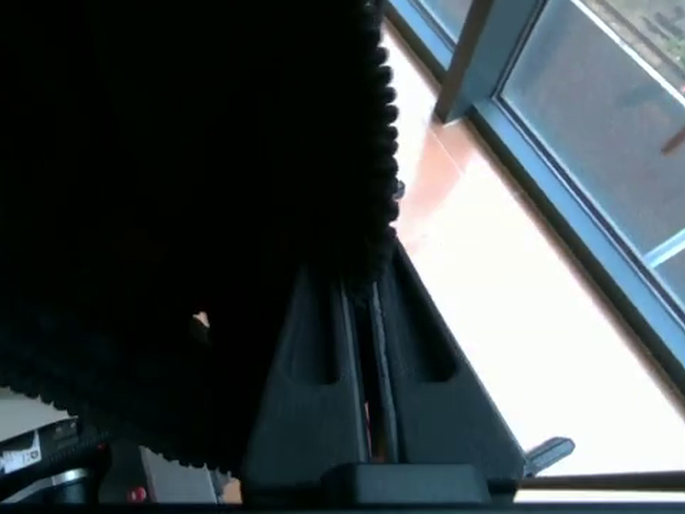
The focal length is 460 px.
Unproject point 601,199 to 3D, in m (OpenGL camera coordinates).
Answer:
(0.657, 0.147, -1.205)

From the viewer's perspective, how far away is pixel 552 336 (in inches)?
45.08

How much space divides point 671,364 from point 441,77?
0.99 meters

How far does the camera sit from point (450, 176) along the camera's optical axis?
1342 millimetres

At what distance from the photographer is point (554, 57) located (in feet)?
3.85

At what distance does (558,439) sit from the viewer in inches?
40.63

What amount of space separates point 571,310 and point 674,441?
34.0cm

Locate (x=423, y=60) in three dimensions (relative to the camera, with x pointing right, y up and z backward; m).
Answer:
(0.262, 0.639, -1.516)

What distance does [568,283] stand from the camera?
1.20 meters

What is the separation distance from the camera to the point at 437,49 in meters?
1.46

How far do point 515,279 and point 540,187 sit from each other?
257mm

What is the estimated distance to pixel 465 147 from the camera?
4.523 feet

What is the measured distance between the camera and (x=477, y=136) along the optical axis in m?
1.39

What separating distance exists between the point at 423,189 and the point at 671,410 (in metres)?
0.78

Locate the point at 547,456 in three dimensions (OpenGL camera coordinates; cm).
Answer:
(43.9, -42.7, -101.2)

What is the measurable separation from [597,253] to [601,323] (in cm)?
17.0

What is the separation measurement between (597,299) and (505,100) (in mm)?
610

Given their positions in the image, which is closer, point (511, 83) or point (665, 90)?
point (665, 90)

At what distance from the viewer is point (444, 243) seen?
125.7 centimetres
